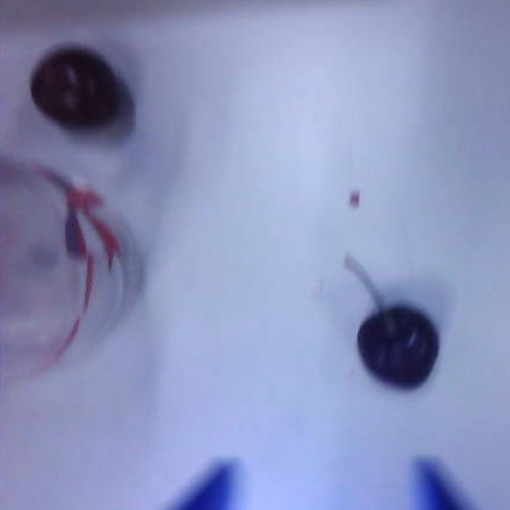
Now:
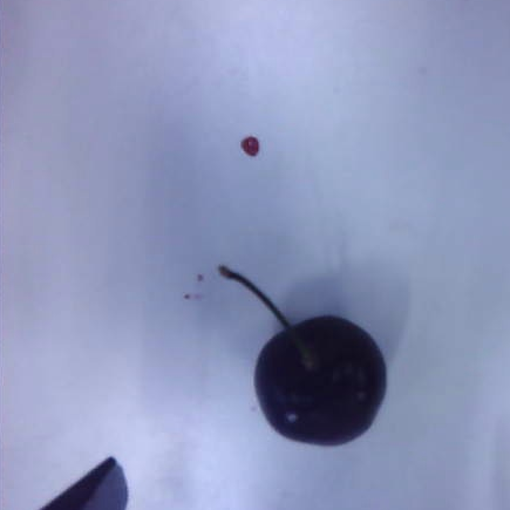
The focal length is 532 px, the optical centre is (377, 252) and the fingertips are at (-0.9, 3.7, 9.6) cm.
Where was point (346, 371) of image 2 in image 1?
[414, 336]
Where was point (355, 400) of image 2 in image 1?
[419, 354]
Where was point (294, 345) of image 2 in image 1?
[383, 318]
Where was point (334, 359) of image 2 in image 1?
[407, 325]
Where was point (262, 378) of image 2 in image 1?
[362, 338]
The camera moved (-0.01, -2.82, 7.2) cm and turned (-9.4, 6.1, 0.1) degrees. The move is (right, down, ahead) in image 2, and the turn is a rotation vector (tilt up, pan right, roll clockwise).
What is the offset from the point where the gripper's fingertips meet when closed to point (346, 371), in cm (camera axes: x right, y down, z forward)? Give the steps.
In image 1: (414, 336)
Lens distortion: small
Corrected for the turn = (414, 336) rotated by (9.4, -6.1, -0.1) degrees = (357, 248)
Shift in y = 248 - 371 = -123 px
Pixels from centre = 248 - 252 = -4 px
Depth = (focal length * move down - pixels from centre * move ahead) / shift = (532 * (-2.82) - (-4) * 7.2) / (-123) = (-1500.24 - (-28.8)) / (-123) = -1471.44 / (-123) = 12.0 cm
Right of the camera = (x - centre x) * depth / focal length = (346 - 377) * 12.0 / 532 = -0.7 cm
Down from the camera = (y - centre y) * depth / focal length = (371 - 252) * 12.0 / 532 = 2.7 cm
From the fingertips = (right, down, depth) - fingertips = (-0.7, 2.7, 12.0) - (-0.9, 3.7, 9.6) = (0.2, -1.0, 2.4) cm
Would closing now pinch that exact spot? no
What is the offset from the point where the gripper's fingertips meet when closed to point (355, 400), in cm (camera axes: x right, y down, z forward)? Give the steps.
In image 1: (419, 354)
Lens distortion: small
Corrected for the turn = (419, 354) rotated by (9.4, -6.1, -0.1) degrees = (362, 265)
Shift in y = 265 - 400 = -135 px
Pixels from centre = 265 - 252 = 13 px
Depth = (focal length * move down - pixels from centre * move ahead) / shift = (532 * (-2.82) - 13 * 7.2) / (-135) = (-1500.24 - 93.6) / (-135) = -1593.84 / (-135) = 11.8 cm
Right of the camera = (x - centre x) * depth / focal length = (355 - 377) * 11.8 / 532 = -0.5 cm
Down from the camera = (y - centre y) * depth / focal length = (400 - 252) * 11.8 / 532 = 3.3 cm
From the fingertips = (right, down, depth) - fingertips = (-0.5, 3.3, 11.8) - (-0.9, 3.7, 9.6) = (0.4, -0.4, 2.2) cm
Would closing now pinch that exact spot? no
